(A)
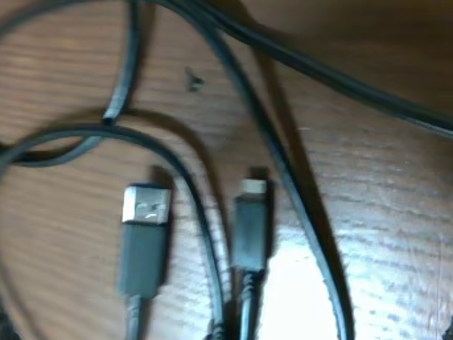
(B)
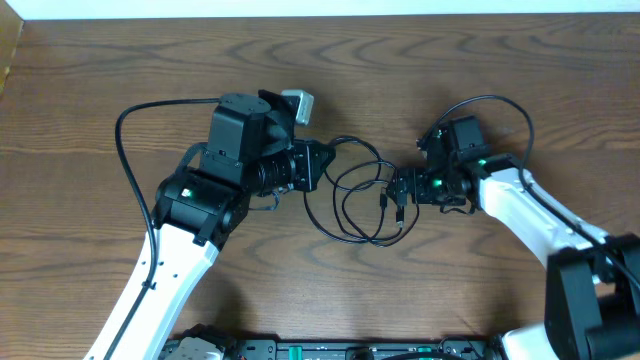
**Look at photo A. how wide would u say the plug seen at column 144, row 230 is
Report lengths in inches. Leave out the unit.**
0.6

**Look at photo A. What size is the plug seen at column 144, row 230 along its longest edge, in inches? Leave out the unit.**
1.6

